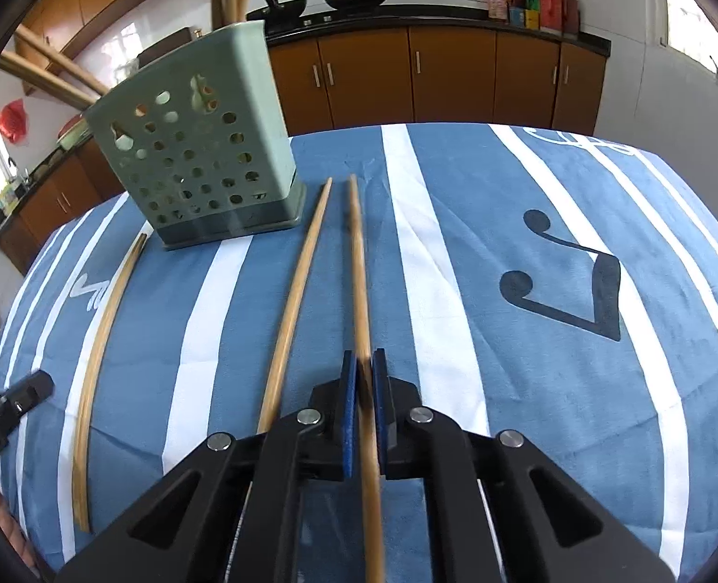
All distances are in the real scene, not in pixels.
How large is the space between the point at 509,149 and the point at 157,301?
346 millimetres

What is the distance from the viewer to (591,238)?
16.1 cm

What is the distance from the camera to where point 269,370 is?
0.14 metres

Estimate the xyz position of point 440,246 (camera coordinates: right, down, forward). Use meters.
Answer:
(0.049, -0.028, 0.172)

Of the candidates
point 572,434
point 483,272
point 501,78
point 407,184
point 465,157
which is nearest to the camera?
point 572,434

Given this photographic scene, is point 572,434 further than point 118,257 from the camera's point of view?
No

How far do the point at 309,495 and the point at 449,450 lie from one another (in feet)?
0.24

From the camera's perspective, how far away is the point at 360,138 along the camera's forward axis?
0.913 ft

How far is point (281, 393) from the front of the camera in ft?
0.42

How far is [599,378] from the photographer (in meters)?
0.10

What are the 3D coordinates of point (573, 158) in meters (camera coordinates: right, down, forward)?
(0.237, -0.147, 0.233)

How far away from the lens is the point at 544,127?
3.781 feet

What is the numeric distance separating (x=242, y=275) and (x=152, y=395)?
0.10m

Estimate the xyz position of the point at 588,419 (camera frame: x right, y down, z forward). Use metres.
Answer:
(0.107, 0.061, 0.095)

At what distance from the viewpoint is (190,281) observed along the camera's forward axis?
183mm

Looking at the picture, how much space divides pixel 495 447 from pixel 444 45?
1.40 metres

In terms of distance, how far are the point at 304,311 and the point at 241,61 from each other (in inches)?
5.53

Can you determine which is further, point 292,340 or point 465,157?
point 465,157

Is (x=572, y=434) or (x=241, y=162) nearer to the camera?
(x=572, y=434)

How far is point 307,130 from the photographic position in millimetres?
1192

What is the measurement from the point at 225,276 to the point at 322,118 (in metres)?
1.25

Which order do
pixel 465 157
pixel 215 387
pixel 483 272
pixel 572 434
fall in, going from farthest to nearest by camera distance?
pixel 465 157 → pixel 483 272 → pixel 215 387 → pixel 572 434

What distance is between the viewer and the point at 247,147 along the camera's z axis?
14.9 centimetres
